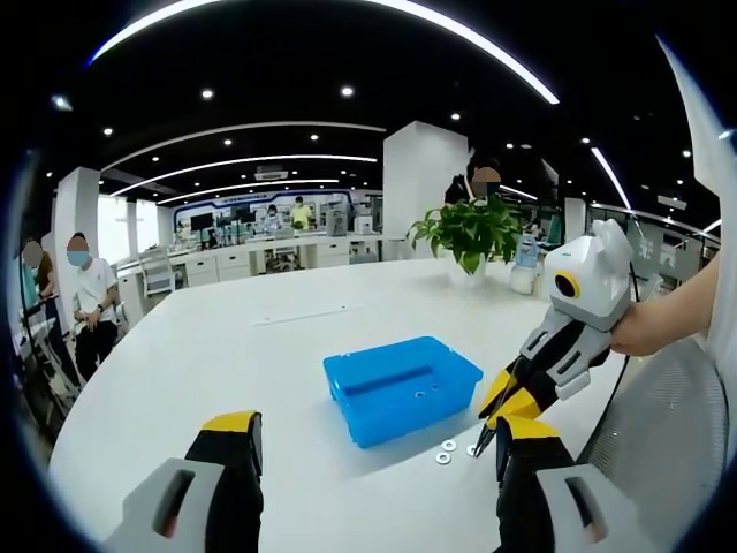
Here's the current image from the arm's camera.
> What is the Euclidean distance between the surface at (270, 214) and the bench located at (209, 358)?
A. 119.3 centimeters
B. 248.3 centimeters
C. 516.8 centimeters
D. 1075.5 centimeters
C. 516.8 centimeters
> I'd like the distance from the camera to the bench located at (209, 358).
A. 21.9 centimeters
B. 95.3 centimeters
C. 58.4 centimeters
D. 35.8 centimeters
D. 35.8 centimeters
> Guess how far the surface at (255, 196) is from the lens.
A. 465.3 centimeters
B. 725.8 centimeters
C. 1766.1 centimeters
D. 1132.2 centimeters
A. 465.3 centimeters
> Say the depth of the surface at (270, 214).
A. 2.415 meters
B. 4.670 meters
B. 4.670 meters
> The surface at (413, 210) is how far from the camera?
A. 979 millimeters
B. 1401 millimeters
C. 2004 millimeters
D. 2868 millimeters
D. 2868 millimeters
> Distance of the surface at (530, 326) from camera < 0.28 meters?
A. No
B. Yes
A. No
